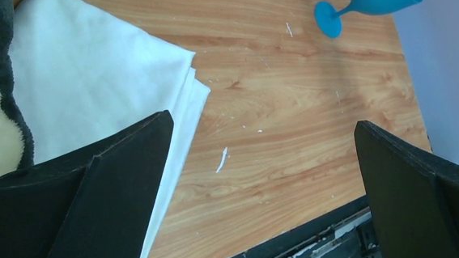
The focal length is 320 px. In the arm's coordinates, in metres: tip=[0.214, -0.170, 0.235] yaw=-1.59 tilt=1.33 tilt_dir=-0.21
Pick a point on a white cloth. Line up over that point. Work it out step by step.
White cloth: at (92, 74)
Going straight down, the gripper lands at: (127, 170)
Offset right in the picture: about -0.054 m
Offset up in the picture: about 0.086 m
Picture right, in the arm's axes = (cos(yaw), sin(yaw)) = (cos(-1.59), sin(-1.59)) = (-0.019, -1.000)
Picture up, in the arm's axes = (-sin(yaw), cos(yaw)) = (1.000, -0.019)
Move = offset right * picture right + offset up * picture up = -0.054 * (-0.019, -1.000) + 0.086 * (1.000, -0.019) = (0.087, 0.052) m
Goal = tip + move = (0.214, -0.170) + (0.087, 0.052) = (0.301, -0.118) m
Distance to move = sqrt(0.087^2 + 0.052^2) = 0.101 m
Lined up already (within 0.02 m)? 0.101 >= 0.02, so no
